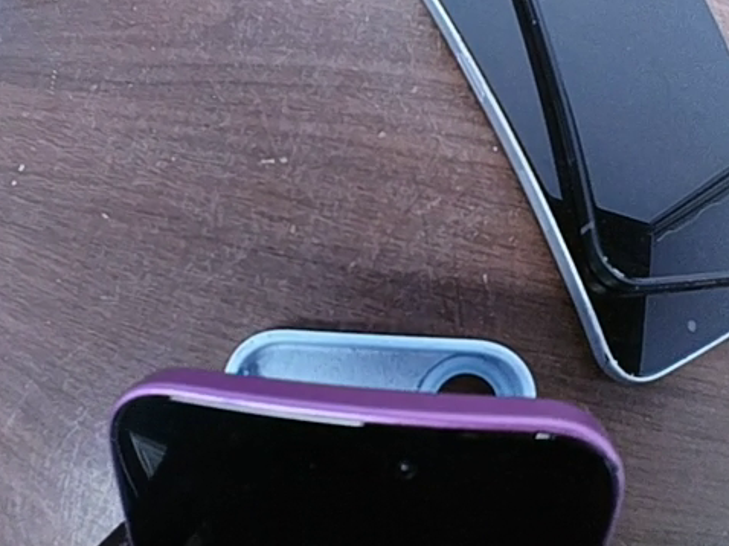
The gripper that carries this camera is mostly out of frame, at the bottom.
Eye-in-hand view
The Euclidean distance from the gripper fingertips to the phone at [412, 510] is 0.038m.
